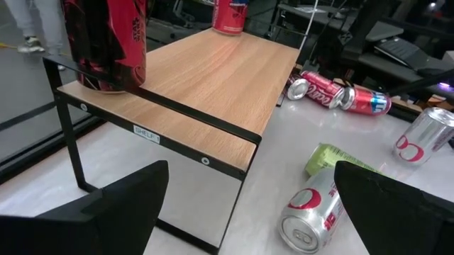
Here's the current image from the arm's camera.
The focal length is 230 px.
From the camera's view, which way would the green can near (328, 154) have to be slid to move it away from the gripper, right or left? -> Right.
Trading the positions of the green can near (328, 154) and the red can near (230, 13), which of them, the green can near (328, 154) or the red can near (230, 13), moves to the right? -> The red can.
